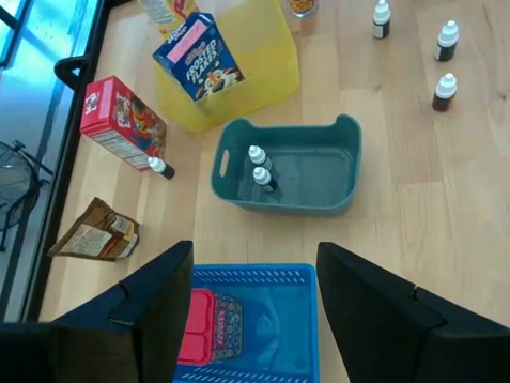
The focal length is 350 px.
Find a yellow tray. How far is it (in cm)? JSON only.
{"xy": [251, 20], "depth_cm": 47.6}
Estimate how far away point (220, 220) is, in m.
0.433
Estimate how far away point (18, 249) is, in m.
1.812
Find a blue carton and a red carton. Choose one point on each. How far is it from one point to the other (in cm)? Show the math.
Blue carton: pixel (194, 57), depth: about 39.6 cm
Red carton: pixel (123, 124), depth: about 42.7 cm
Gap across the image: about 11.4 cm
Depth gap = 42.7 - 39.6 = 3.1 cm
Distance = sqrt(gap across the image^2 + depth gap^2) = sqrt(11.4^2 + 3.1^2) = 11.8 cm
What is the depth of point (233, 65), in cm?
44.0
